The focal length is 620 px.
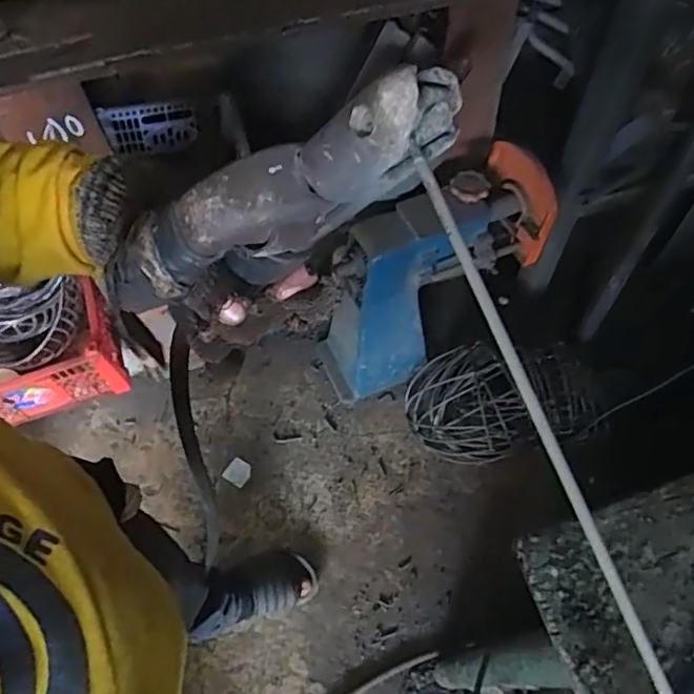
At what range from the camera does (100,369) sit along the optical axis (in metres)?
1.13

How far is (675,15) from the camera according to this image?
3.512 feet

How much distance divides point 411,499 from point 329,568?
211mm

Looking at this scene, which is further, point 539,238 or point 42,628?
point 539,238

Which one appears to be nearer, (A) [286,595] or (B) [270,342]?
(A) [286,595]

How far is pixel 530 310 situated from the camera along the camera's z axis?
4.777 feet

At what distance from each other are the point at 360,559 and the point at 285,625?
0.18 metres

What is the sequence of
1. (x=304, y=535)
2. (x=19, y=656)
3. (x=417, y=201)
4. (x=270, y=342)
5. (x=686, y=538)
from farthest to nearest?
(x=270, y=342) → (x=304, y=535) → (x=417, y=201) → (x=686, y=538) → (x=19, y=656)

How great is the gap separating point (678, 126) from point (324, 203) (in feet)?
3.20

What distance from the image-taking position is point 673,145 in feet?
3.29

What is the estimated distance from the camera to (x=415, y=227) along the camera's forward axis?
3.469 feet

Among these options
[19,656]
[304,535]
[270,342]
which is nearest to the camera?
[19,656]

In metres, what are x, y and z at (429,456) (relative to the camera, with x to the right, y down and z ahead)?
(0.170, 0.227, 1.287)

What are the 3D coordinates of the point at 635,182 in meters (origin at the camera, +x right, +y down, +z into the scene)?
(0.512, -0.292, 1.106)

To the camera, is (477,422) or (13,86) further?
(477,422)

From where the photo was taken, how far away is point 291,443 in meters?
1.33

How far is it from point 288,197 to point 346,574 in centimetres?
107.7

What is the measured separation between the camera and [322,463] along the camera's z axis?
130.6 centimetres

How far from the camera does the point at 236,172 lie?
0.706 ft

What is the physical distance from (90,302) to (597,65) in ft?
3.38

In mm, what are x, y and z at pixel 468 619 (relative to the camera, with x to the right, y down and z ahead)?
(220, 494, 1131)

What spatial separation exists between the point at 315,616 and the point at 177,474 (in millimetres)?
397

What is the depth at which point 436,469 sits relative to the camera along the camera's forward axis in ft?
4.20
